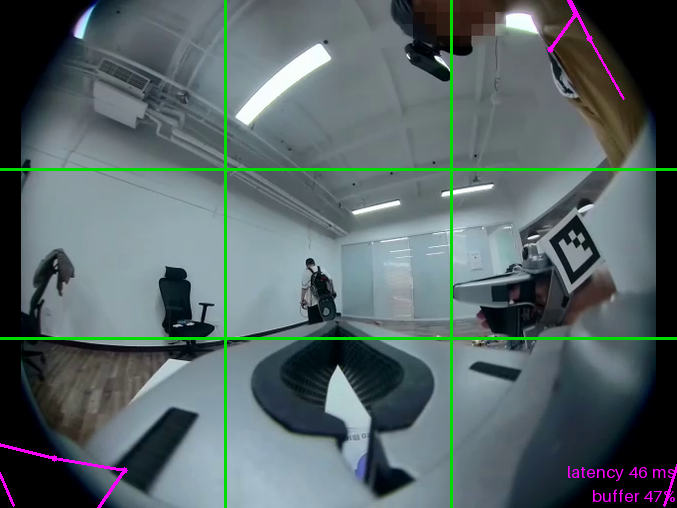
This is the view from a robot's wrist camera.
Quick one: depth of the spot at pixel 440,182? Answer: 340 centimeters
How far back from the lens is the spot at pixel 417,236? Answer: 393 centimeters
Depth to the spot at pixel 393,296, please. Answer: 394 centimeters
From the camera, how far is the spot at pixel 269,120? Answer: 197 centimeters
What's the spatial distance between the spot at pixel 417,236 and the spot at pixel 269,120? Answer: 436 centimeters
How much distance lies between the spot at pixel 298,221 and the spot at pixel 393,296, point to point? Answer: 326 centimeters
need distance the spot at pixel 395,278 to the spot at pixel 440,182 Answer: 296 centimeters
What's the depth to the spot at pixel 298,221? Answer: 369 centimeters
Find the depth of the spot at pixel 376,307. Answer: 412 centimeters
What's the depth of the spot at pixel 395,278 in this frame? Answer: 401 centimeters
